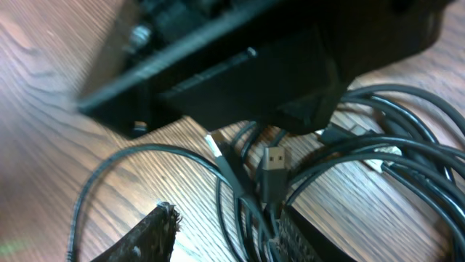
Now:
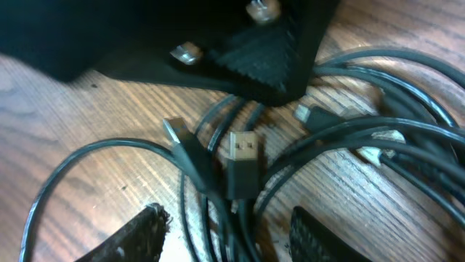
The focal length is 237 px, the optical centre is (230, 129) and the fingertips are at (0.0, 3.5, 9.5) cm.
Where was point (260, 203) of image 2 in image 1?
[287, 200]
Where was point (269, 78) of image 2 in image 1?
[299, 114]
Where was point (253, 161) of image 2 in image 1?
[282, 170]
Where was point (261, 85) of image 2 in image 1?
[292, 117]
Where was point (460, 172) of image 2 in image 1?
[441, 178]
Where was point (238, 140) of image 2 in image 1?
[271, 154]
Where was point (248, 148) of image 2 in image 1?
[279, 160]
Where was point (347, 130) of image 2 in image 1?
[357, 145]
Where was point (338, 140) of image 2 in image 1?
[350, 153]
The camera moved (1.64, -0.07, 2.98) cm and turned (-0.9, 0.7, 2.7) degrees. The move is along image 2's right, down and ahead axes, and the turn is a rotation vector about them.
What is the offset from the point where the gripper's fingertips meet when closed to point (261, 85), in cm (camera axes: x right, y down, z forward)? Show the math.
In image 1: (292, 117)
Lens distortion: small
Without the rotation = (292, 117) rotated by (0.9, -0.7, -2.7) degrees = (288, 110)
Parallax in x = 288 - 261 = 27 px
Pixels from centre = 288 - 230 = 58 px
Depth = (focal length · move right - pixels from centre · move ahead) / parallax = (237 · 1.64 - 58 · 2.98) / 27 = (388.68 - 172.84) / 27 = 215.84 / 27 = 8.0 cm
Right of the camera = (x - centre x) · depth / focal length = (261 - 230) · 8.0 / 237 = 1.0 cm
Down from the camera = (y - centre y) · depth / focal length = (85 - 129) · 8.0 / 237 = -1.5 cm
From the fingertips = (right, down, depth) - fingertips = (1.0, -1.5, 8.0) - (0.0, 3.5, 9.5) = (1.0, -5.0, -1.5) cm
Between the fingers? no
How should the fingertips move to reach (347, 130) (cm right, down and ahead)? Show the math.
In image 1: (357, 145)
Lens distortion: small
Without the rotation = (357, 145) rotated by (0.9, -0.7, -2.7) degrees = (354, 135)
Parallax in x = 354 - 347 = 7 px, too small to triangulate
Estimated depth ≈ 10.2 cm
Right of the camera = (x - centre x) · depth / focal length = (347 - 230) · 10.2 / 237 = 5.0 cm
Down from the camera = (y - centre y) · depth / focal length = (130 - 129) · 10.2 / 237 = 0.0 cm
From the fingertips = (right, down, depth) - fingertips = (5.0, 0.0, 10.2) - (0.0, 3.5, 9.5) = (5.0, -3.5, 0.7) cm
Between the fingers? no
